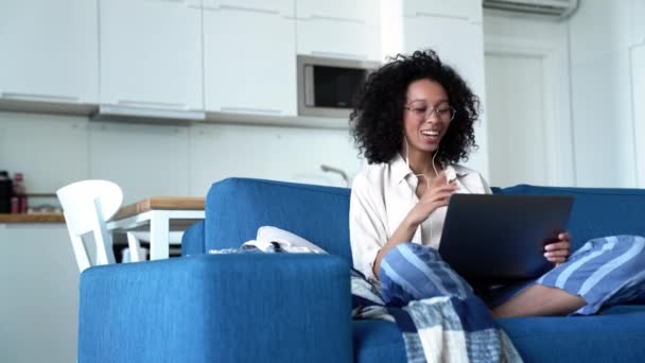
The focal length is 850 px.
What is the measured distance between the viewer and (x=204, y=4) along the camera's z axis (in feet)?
15.4

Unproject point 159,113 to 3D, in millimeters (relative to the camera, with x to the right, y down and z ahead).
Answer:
(-871, -366, 4527)

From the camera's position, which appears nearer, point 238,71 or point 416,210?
point 416,210

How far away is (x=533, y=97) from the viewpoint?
19.2ft

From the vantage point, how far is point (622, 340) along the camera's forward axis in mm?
1680

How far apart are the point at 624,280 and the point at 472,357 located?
596mm

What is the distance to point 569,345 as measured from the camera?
5.31 feet

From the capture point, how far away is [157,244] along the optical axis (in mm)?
2654

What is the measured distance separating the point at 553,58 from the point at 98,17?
311 centimetres

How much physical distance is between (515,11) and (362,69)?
4.21 ft

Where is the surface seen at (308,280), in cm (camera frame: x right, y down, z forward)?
(-2, 16, 139)

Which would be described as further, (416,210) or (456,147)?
(456,147)

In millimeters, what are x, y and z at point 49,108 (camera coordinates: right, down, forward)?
(-1453, -387, 4500)

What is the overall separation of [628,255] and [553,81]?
163 inches

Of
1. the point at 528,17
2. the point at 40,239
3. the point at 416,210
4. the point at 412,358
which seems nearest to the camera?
the point at 412,358

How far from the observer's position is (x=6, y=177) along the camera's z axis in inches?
170

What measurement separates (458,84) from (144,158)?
8.64 feet

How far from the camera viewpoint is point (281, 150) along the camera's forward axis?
5141 mm

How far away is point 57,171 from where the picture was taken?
4.59 metres

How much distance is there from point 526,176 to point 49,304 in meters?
3.30

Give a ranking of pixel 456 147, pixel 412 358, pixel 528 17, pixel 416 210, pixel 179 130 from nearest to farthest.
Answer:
pixel 412 358 → pixel 416 210 → pixel 456 147 → pixel 179 130 → pixel 528 17

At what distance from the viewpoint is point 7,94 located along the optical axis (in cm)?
423

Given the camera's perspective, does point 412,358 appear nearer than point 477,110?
Yes
